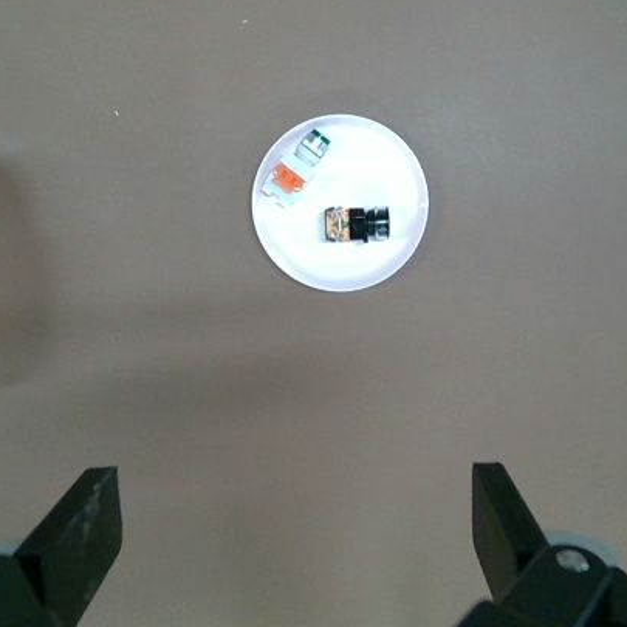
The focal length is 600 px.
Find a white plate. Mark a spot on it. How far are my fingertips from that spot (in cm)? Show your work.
Where the fingertips would meet: pixel (295, 475), depth: about 16.4 cm
White plate: pixel (370, 169), depth: about 63.4 cm
Forward = object depth - fingertip depth = 63.4 - 16.4 = 47.0 cm
Right of the fingertips: about 4.9 cm
Down from the fingertips: about -15.3 cm
Total distance = sqrt(forward^2 + right^2 + down^2) = sqrt(47.0^2 + 4.9^2 + (-15.3)^2) = 49.7 cm
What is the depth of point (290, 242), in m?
0.641
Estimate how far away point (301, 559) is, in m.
0.679
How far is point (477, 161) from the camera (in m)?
0.635
